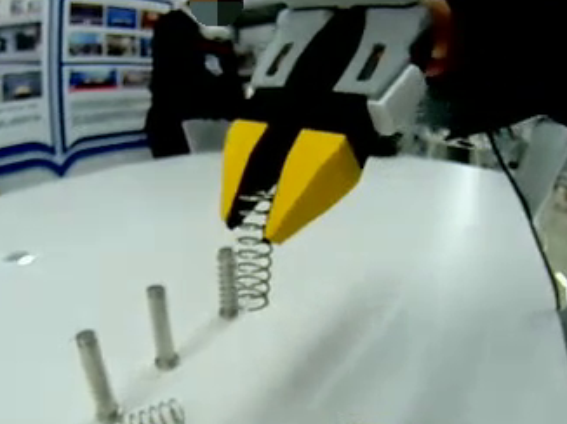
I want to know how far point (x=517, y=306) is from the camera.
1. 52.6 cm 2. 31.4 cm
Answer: 2
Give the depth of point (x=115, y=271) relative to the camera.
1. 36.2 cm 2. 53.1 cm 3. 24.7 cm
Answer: 1
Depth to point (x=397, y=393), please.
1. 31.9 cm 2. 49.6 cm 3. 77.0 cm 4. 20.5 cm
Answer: 4
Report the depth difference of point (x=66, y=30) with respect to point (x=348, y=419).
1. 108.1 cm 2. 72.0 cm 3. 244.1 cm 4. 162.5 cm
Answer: 4
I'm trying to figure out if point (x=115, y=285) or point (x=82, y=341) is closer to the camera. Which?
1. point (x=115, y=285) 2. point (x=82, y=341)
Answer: 2
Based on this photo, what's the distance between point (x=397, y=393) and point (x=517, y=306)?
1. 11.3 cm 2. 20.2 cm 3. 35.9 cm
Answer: 2
